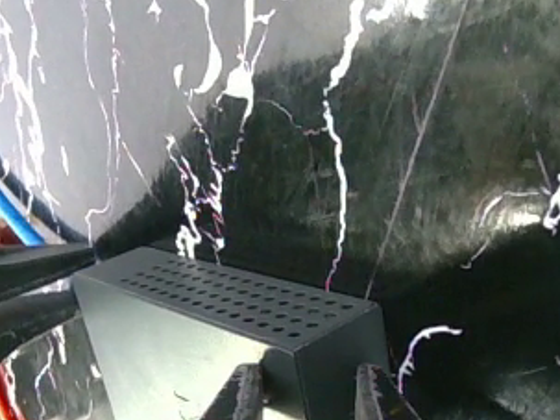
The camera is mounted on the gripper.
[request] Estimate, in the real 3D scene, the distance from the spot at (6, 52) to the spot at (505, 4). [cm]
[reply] It's about 20.0cm.
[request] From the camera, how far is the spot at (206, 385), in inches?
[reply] About 6.6in from the camera.
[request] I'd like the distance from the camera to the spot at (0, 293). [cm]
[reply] I'd say 20.8cm.
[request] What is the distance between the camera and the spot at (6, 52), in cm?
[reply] Depth: 26.1cm.
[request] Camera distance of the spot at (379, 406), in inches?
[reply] That's 4.5in.
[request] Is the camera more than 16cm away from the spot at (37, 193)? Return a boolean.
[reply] True
